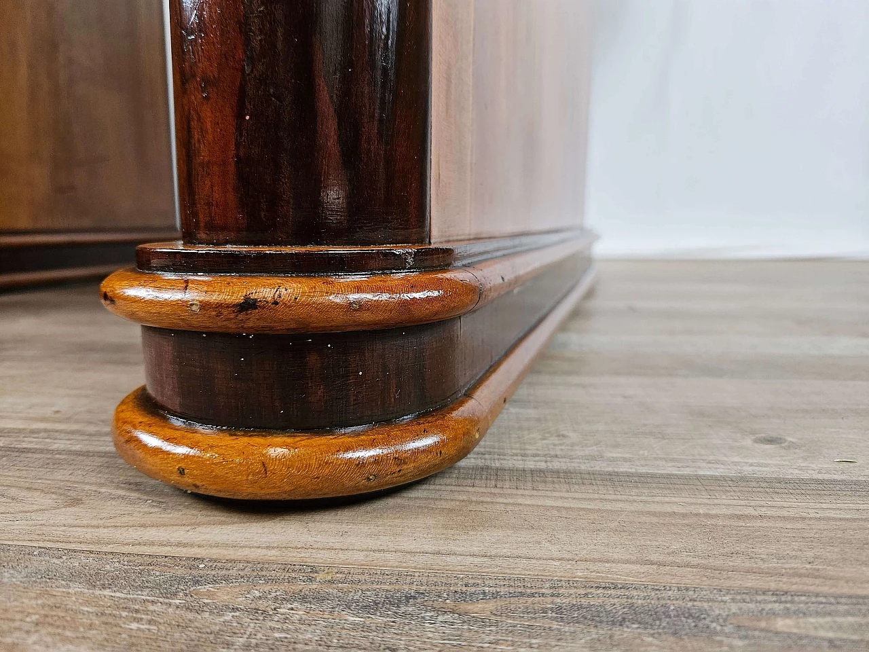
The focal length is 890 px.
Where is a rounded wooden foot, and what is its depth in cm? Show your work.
Location: (332, 447)
Edges: (137, 468), (589, 284)
Apparent span = √((589 − 137)² + (468 − 284)²) = 488 px
Actual span ≈ 21.6 cm
Depth = focal length × actual span / apparent span = 890 × 21.6 / 488 = 39.4 cm
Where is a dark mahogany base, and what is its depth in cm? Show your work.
Location: (334, 363)
Edges: (118, 407), (587, 286)
Apparent span = √((587 − 118)² + (407 − 286)²) = 484 px
Actual span ≈ 21.6 cm
Depth = focal length × actual span / apparent span = 890 × 21.6 / 484 = 39.7 cm
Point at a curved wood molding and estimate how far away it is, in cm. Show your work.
Location: (319, 295)
Edges: (111, 310), (586, 247)
Apparent span = √((586 − 111)² + (310 − 247)²) = 479 px
Actual span ≈ 20.8 cm
Depth = focal length × actual span / apparent span = 890 × 20.8 / 479 = 38.6 cm
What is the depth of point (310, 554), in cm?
35.4
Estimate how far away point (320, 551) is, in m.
0.356
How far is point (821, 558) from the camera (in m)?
0.352
